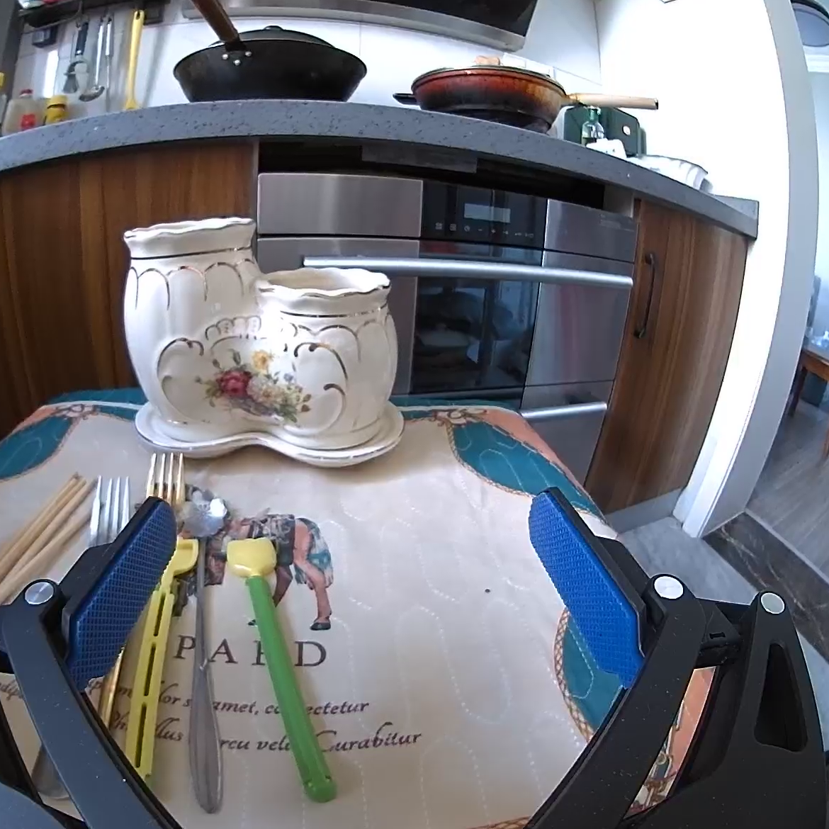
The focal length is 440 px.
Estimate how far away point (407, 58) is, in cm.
91.6
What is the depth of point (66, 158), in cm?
39.5
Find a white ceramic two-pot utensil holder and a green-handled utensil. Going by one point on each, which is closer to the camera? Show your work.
White ceramic two-pot utensil holder: pixel (254, 348), depth: about 24.4 cm
Green-handled utensil: pixel (279, 645), depth: about 14.9 cm
Depths: 14.9 < 24.4
Closer: green-handled utensil
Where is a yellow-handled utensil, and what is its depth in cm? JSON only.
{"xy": [151, 652], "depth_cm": 13.6}
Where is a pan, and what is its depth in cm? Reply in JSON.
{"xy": [488, 93], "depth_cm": 65.1}
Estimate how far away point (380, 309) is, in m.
0.252
